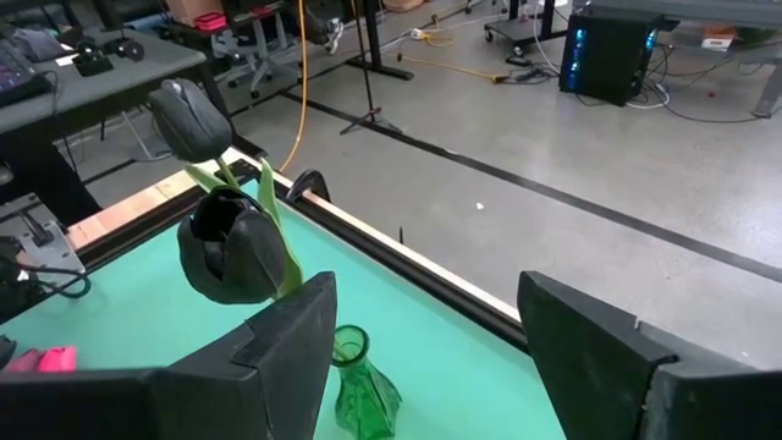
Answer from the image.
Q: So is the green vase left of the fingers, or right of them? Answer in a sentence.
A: With respect to the fingers, the green vase is located on the left.
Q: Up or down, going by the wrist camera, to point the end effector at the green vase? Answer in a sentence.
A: As shown by the wrist cam, the gripper reaches the green vase in aim by moving down.
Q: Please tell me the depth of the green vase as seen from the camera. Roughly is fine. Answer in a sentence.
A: Relative to the camera, the green vase sits at a depth of 34 cm.
